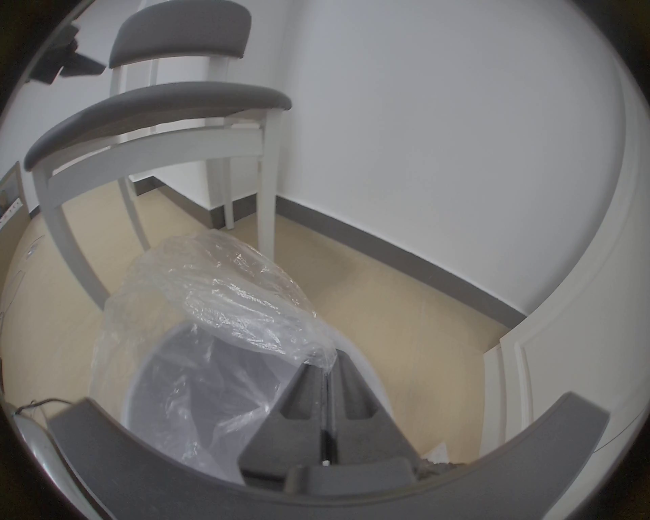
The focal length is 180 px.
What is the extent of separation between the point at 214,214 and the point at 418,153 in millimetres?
720

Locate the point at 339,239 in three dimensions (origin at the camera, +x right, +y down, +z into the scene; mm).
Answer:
(53, -87, 710)

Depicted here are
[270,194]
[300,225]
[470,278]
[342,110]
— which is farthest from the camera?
[300,225]

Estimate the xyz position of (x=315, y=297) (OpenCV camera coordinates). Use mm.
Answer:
(-31, 103, 491)

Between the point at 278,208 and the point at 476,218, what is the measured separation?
0.771m

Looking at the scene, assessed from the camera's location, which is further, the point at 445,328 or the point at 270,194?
the point at 445,328

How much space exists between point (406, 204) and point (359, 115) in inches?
12.55

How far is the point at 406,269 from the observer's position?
63.1cm

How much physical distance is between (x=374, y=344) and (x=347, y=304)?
134 mm

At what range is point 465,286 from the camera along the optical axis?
54.3 cm

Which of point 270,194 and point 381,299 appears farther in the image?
point 381,299

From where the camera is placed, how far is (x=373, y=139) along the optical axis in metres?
0.462

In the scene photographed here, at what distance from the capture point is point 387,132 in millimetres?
432

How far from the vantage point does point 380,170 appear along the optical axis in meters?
0.504

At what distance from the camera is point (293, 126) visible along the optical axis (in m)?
0.543

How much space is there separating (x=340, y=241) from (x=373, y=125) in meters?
0.434

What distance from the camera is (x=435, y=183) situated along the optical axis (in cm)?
44.6

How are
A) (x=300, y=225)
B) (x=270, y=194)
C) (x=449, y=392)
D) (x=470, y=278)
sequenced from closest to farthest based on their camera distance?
1. (x=270, y=194)
2. (x=449, y=392)
3. (x=470, y=278)
4. (x=300, y=225)

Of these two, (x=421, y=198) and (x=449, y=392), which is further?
(x=421, y=198)

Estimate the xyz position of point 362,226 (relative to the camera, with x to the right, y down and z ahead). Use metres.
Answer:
(0.136, -0.126, 0.637)

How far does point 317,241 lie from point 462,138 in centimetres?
60.0

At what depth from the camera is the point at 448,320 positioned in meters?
0.507

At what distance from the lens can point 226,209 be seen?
58.6 centimetres
